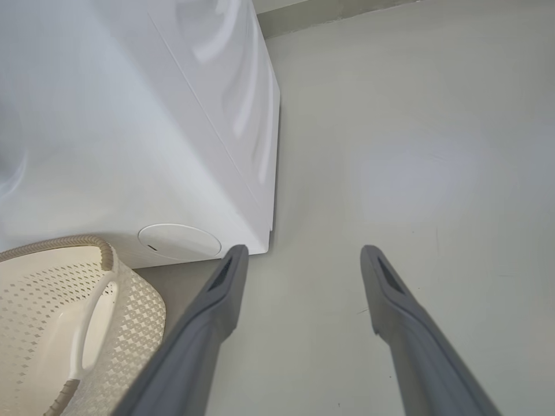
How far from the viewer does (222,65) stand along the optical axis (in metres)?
0.331

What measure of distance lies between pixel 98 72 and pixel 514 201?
1.531 ft

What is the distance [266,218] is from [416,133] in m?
0.294

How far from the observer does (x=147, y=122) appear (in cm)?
22.3

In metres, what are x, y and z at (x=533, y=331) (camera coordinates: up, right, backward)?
(-0.129, 0.267, -0.271)

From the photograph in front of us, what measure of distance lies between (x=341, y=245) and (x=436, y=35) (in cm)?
55.2

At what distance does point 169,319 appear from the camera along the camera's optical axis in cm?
41.1

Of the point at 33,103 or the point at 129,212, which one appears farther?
the point at 129,212

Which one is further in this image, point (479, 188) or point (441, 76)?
point (441, 76)

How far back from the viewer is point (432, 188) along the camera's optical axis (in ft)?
1.321

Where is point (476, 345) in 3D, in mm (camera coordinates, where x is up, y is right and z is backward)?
(-146, 211, -283)

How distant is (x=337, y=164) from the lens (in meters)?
0.486

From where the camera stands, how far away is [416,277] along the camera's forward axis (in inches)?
13.45

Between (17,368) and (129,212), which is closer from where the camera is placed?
(129,212)

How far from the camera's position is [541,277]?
29.4 centimetres

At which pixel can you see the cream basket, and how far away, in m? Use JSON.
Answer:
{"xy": [128, 323], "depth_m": 0.323}

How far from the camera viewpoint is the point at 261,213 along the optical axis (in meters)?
0.400

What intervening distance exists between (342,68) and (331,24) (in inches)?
9.34
